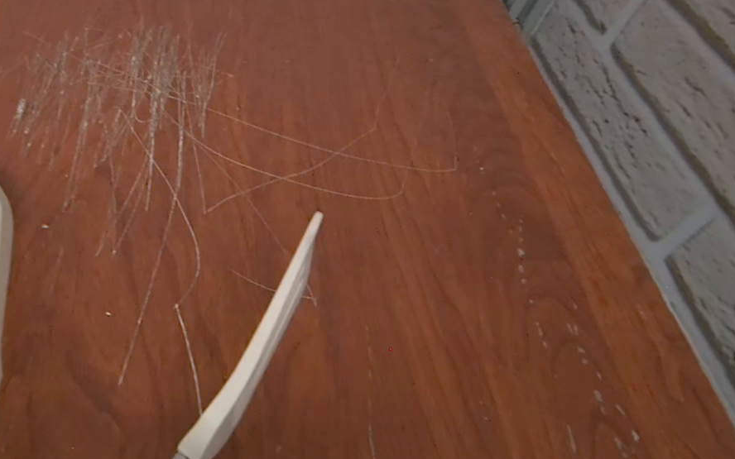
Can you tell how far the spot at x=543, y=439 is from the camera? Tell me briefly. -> Depth: 0.260 m.
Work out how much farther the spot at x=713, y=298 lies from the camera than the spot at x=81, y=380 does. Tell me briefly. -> Around 0.208 m, I think.
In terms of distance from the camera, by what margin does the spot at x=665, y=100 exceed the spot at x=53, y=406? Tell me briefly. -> It's 0.260 m deeper.
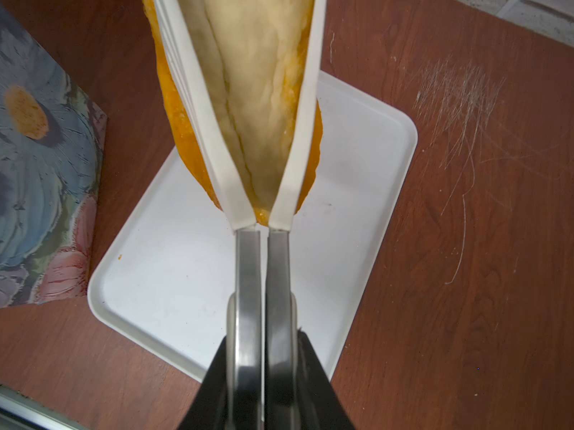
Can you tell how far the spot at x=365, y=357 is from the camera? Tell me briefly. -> Depth: 0.278 m.
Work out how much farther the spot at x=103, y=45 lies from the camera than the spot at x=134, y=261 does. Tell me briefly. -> Around 0.048 m, I think.
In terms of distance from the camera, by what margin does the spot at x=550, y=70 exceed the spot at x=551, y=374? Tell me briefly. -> It's 0.105 m deeper.
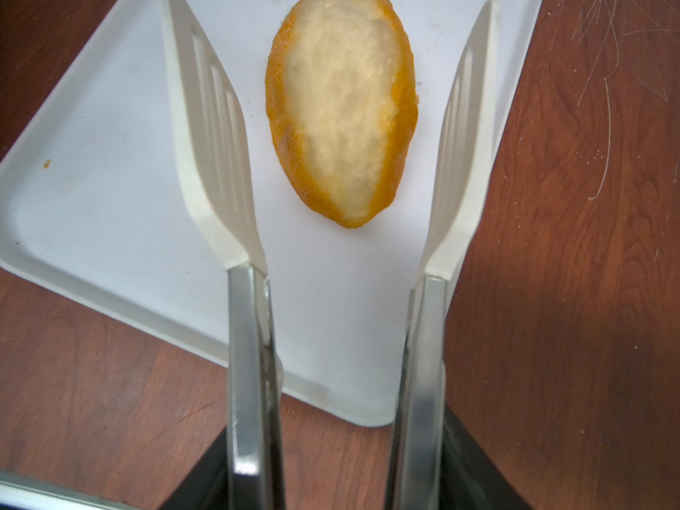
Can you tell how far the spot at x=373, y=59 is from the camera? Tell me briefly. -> Depth: 0.148 m.
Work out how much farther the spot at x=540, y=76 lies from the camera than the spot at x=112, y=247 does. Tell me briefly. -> Around 0.073 m, I think.
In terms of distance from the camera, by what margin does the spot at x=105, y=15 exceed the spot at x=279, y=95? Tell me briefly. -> It's 0.041 m deeper.
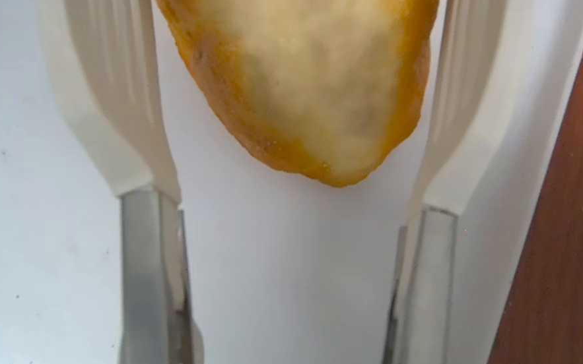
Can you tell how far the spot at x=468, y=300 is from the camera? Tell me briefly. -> Depth: 0.170 m.
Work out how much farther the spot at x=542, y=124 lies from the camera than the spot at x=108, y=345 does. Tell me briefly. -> Around 0.024 m, I think.
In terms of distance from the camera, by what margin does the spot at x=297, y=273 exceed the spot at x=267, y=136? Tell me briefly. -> It's 0.046 m deeper.
